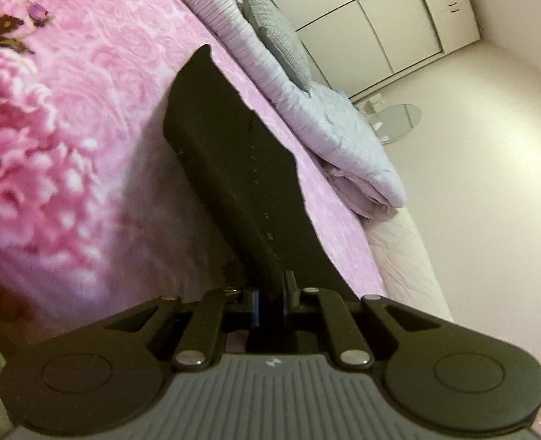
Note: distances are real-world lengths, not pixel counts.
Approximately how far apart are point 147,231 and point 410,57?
9.240ft

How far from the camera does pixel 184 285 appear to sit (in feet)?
0.773

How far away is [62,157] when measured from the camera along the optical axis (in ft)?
0.535

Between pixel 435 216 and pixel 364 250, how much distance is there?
0.635 metres

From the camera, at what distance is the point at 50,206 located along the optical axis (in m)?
0.146

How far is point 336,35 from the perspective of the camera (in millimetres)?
1967

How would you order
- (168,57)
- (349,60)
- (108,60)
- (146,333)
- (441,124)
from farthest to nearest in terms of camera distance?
1. (349,60)
2. (441,124)
3. (168,57)
4. (108,60)
5. (146,333)

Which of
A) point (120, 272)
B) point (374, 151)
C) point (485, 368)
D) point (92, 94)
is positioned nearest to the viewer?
point (485, 368)

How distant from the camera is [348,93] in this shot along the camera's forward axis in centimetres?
241.8

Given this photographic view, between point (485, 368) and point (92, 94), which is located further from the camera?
point (92, 94)

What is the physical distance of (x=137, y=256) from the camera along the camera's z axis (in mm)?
203

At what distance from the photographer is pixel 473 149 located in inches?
60.08

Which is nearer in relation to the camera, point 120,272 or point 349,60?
point 120,272

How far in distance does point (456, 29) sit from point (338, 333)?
3.092 metres

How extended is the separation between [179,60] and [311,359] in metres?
0.542

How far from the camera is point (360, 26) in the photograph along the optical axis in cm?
189.9

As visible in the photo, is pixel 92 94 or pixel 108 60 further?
pixel 108 60

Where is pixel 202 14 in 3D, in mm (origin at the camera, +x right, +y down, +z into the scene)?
(-208, -614, 666)

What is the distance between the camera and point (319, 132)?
40.58 inches

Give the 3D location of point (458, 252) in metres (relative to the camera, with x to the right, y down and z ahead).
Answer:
(1.047, 0.192, 1.310)

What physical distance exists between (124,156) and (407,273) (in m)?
1.325

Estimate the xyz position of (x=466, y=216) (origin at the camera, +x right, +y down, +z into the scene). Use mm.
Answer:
(1160, -9, 1372)

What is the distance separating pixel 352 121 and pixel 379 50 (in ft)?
4.578
